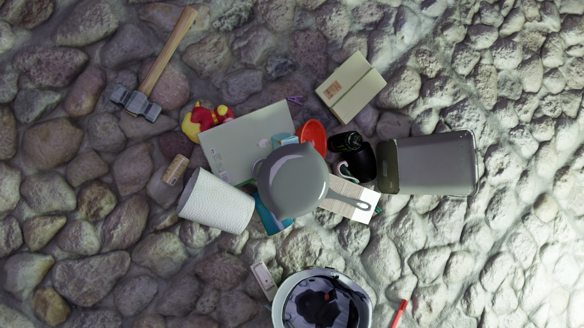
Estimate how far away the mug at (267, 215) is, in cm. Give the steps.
Edge pixels: (256, 191), (277, 233)
Physical size parallel to the image plane ≈ 12.5 cm
Size in pixels = sqrt((277 - 256)^2 + (233 - 191)^2) = 47 px
Focal length ≈ 420 px
Depth = focal length * physical size / size in pixels = 420 * 12.5 / 47 = 111.7 cm
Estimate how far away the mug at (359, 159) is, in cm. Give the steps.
Edge pixels: (354, 150), (370, 181)
Physical size parallel to the image plane ≈ 10.0 cm
Size in pixels = sqrt((370 - 354)^2 + (181 - 150)^2) = 35 px
Depth = focal length * physical size / size in pixels = 420 * 10.0 / 35 = 120.0 cm
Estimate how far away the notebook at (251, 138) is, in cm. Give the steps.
Edge pixels: (208, 163), (294, 128)
Physical size parallel to the image plane ≈ 24.7 cm
Size in pixels = sqrt((294 - 208)^2 + (163 - 128)^2) = 93 px
Depth = focal length * physical size / size in pixels = 420 * 24.7 / 93 = 111.5 cm
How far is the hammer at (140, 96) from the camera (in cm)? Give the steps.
Edge pixels: (197, 11), (124, 109)
Physical size parallel to the image plane ≈ 31.0 cm
Size in pixels = sqrt((197 - 124)^2 + (109 - 11)^2) = 122 px
Depth = focal length * physical size / size in pixels = 420 * 31.0 / 122 = 106.7 cm
